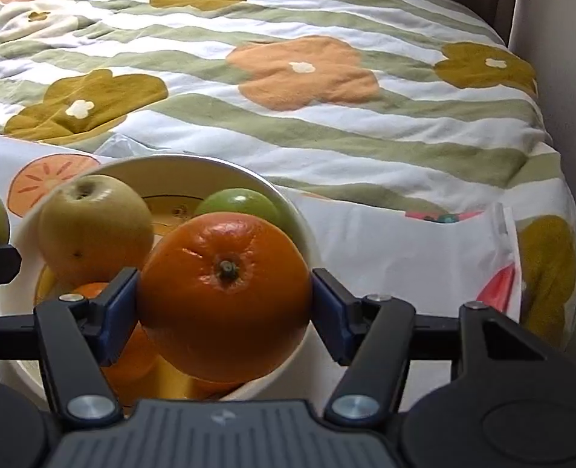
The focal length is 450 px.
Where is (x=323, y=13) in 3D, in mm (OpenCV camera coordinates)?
(94, -496, 941)

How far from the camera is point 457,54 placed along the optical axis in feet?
2.87

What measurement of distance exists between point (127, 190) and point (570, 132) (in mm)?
986

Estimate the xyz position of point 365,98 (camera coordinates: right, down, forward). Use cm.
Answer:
(13.9, -23.1, 75.5)

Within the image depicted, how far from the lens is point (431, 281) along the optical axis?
298 millimetres

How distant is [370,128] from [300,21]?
0.39m

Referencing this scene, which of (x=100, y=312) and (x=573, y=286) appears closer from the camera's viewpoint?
(x=100, y=312)

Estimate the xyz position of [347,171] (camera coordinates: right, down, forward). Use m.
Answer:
(0.084, -0.086, 0.625)

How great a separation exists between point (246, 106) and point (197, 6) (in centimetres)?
44.9

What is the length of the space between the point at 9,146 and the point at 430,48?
846 mm

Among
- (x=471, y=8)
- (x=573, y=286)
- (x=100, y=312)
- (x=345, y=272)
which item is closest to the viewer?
(x=100, y=312)

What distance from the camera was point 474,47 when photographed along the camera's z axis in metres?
0.89

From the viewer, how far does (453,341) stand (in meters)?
0.09

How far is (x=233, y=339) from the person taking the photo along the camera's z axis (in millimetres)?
114

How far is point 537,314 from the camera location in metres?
0.49

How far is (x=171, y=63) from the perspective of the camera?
0.79m

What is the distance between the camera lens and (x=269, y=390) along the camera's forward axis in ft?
0.80

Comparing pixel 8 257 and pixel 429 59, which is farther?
pixel 429 59

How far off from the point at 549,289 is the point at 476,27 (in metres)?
0.79

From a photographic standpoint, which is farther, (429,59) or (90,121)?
(429,59)

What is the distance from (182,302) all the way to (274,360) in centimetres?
3.1

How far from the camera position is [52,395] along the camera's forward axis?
6.1 centimetres

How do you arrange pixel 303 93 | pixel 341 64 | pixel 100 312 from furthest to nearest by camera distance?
pixel 341 64
pixel 303 93
pixel 100 312
